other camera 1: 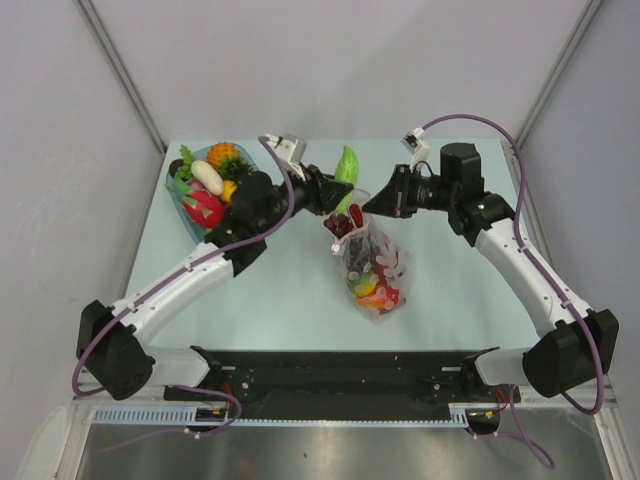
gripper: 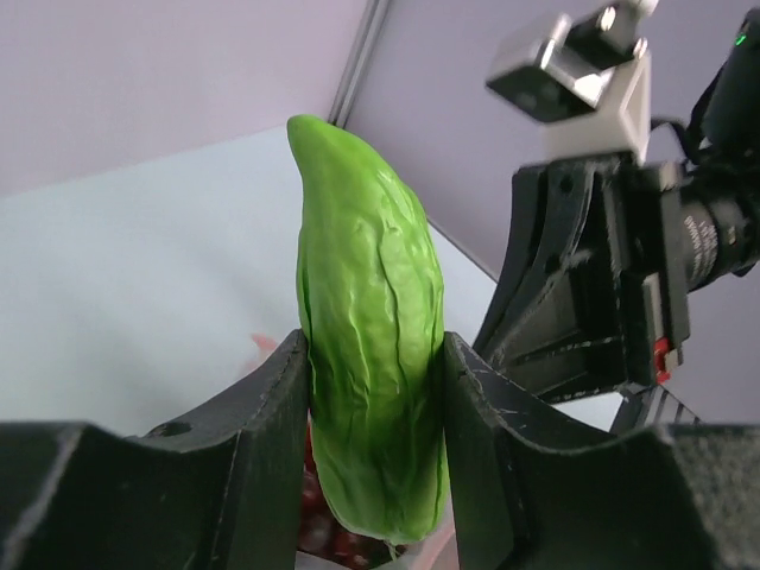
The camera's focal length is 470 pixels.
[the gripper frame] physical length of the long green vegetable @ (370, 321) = 122 mm.
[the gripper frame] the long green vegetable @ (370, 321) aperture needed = 40 mm.
